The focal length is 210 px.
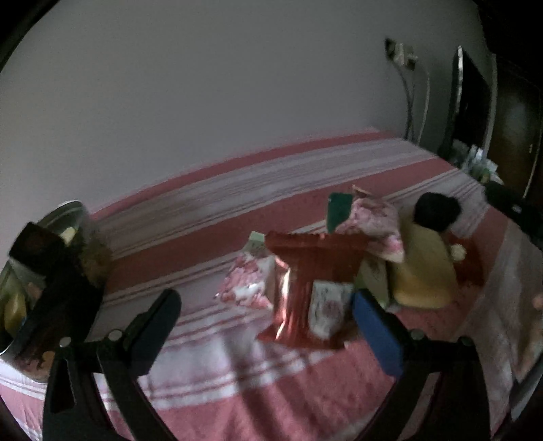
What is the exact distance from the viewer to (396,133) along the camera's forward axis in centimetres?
63.0

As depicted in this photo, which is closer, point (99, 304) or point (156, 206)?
point (99, 304)

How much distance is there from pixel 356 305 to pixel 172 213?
27.7 cm

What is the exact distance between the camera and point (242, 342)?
152 millimetres

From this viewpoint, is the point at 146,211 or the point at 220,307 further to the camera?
the point at 146,211

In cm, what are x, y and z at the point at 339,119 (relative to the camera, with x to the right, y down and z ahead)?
(19.5, -30.5, 50.2)

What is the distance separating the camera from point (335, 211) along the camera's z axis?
0.206 metres

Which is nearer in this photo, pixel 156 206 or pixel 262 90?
pixel 156 206

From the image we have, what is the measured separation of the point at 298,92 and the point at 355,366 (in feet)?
1.684

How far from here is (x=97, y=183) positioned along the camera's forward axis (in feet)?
1.050

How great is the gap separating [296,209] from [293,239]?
0.473 feet

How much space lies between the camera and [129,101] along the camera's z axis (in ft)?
0.876

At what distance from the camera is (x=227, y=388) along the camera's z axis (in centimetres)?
12.0

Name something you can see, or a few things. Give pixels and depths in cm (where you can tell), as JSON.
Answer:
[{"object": "striped tabletop", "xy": [238, 210], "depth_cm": 27.8}, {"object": "metal bowl", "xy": [20, 271]}, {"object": "snack packets", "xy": [305, 288], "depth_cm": 12.3}, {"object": "yellow sponge", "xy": [424, 271], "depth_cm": 13.6}]

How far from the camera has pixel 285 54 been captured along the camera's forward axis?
33.8cm

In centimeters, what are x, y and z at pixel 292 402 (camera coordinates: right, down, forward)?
(1.7, 12.8, 11.2)

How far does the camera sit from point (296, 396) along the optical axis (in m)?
0.115

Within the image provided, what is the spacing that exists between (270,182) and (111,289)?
27.6cm
